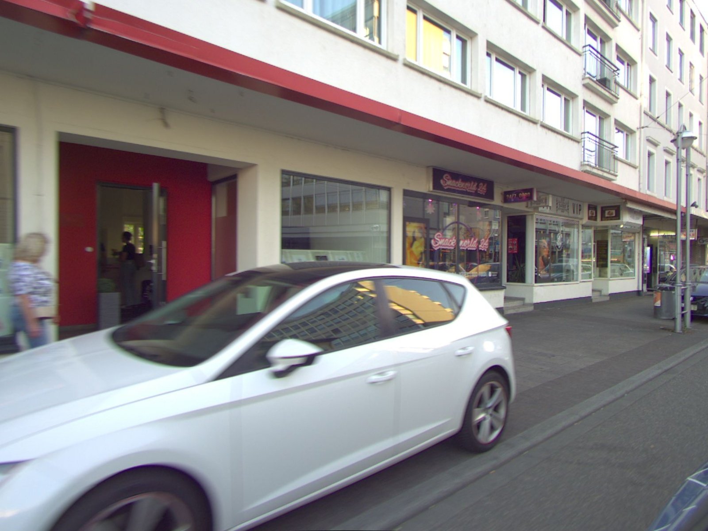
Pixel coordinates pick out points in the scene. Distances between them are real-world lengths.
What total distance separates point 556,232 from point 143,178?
521 inches

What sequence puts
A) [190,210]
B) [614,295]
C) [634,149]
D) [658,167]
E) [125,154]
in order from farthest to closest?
[658,167] → [634,149] → [614,295] → [190,210] → [125,154]

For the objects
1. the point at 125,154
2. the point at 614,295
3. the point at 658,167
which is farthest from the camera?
the point at 658,167

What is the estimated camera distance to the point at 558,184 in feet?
39.5

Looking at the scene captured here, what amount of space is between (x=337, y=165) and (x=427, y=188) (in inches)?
98.6

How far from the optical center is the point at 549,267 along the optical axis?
49.3ft

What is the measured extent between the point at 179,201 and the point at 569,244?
1242cm

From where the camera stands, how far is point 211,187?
27.1 ft

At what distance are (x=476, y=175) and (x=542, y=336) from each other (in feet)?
12.8

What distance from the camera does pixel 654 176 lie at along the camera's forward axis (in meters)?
20.6

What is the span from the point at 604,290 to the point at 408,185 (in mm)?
11721

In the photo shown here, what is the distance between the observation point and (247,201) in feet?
23.2

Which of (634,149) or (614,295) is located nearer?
(614,295)

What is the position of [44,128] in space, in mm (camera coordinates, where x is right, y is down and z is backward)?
(-3531, -1499, -4954)

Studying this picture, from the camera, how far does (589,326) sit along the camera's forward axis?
9.84 meters

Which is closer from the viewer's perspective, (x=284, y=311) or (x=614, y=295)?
(x=284, y=311)

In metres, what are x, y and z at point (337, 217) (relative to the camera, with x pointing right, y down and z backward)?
(-0.39, -1.08, -10.22)

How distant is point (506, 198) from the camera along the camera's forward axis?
37.5 ft

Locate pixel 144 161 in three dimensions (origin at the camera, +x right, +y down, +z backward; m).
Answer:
(-3.61, -1.72, -7.48)

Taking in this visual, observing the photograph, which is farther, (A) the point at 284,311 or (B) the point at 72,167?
(B) the point at 72,167

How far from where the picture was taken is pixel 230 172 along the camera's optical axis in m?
7.60

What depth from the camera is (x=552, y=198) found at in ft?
39.1

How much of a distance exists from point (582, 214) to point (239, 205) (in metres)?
11.9
